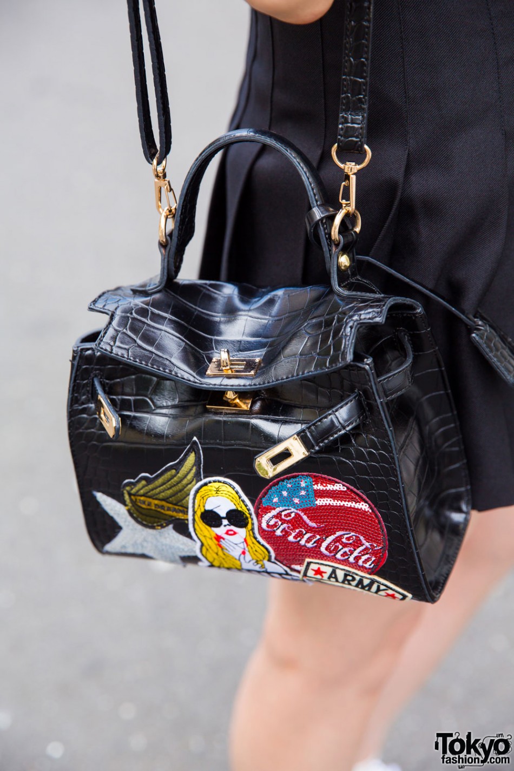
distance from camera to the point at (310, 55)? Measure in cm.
76.3 centimetres

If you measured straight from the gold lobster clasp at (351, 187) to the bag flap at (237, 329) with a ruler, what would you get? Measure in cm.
11.8 centimetres

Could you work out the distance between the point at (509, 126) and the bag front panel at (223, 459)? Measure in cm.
27.6 centimetres

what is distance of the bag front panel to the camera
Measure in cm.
76.5 centimetres

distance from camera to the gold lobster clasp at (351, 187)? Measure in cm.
73.6 centimetres

